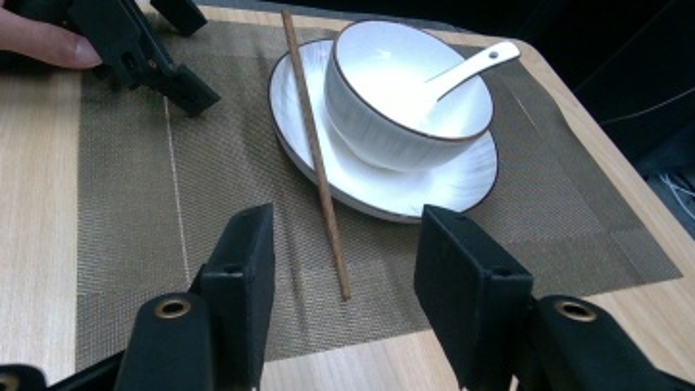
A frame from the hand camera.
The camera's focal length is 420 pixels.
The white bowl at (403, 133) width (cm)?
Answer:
11.0 cm
